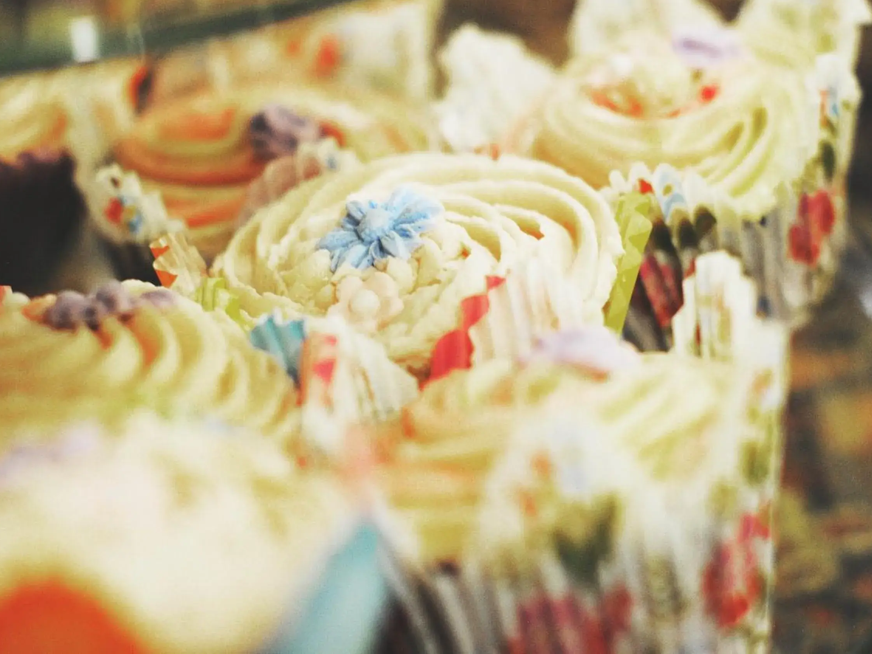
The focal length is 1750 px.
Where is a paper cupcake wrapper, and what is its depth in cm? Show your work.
Location: (758, 245)
Edges: (644, 252), (844, 233)
Size in the image = √((844 − 644)² + (252 − 233)²) = 201 px
Physical size ≈ 4.3 cm
Depth = focal length × physical size / size in the image = 1750 × 4.3 / 201 = 37.4 cm
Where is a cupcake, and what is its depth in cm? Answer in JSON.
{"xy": [77, 366], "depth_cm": 29.4}
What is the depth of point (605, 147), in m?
0.370
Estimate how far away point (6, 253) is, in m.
0.355
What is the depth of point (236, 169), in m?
0.394
